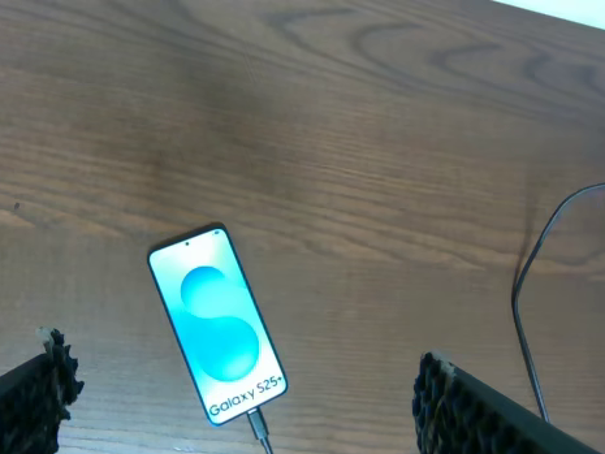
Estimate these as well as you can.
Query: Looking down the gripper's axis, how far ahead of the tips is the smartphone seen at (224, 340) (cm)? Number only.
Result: 21.7
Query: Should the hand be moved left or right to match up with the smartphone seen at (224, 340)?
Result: left
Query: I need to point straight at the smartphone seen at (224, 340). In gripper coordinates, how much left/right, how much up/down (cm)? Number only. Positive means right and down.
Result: [-1.9, 17.1]
